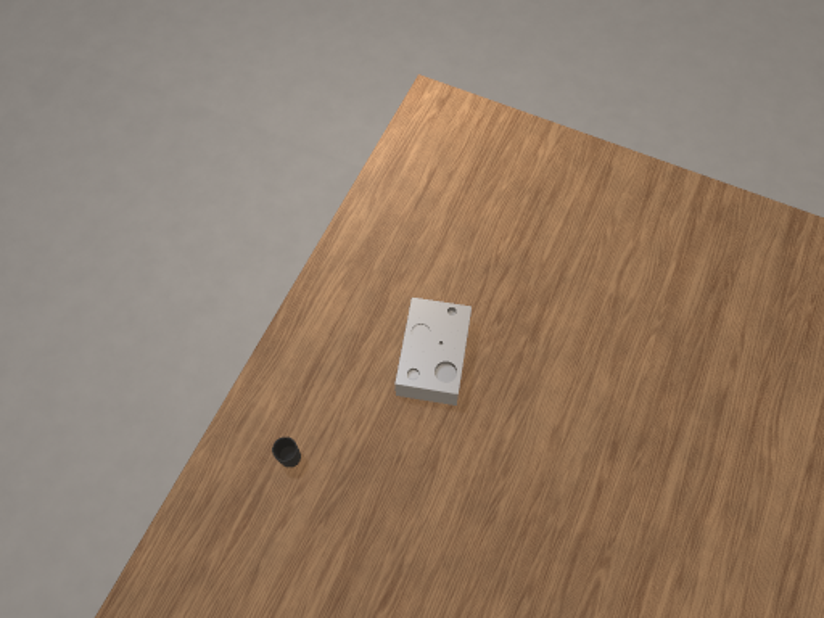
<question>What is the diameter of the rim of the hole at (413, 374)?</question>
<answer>2 cm.</answer>
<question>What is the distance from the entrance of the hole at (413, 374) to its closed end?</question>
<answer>1 cm.</answer>
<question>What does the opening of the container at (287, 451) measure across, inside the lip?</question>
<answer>3 cm.</answer>
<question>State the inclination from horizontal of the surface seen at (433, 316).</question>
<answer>1°.</answer>
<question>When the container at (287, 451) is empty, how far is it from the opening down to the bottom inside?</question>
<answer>4 cm.</answer>
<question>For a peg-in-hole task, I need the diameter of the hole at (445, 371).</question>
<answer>3 cm.</answer>
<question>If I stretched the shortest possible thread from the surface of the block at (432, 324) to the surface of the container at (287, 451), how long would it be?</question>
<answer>16 cm.</answer>
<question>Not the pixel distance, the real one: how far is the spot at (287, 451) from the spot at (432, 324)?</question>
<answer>28 cm.</answer>
